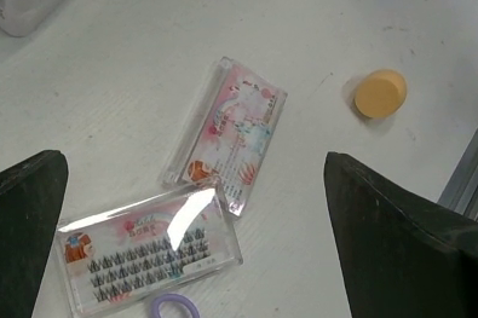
If the arm reached for the image centre instead of the tan-orange egg-shaped sponge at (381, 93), which way would it be off from the tan-orange egg-shaped sponge, right or left? Answer: left
Camera's-eye view: which sideways move, right or left, would carry the gripper clear of the tan-orange egg-shaped sponge? Answer: left
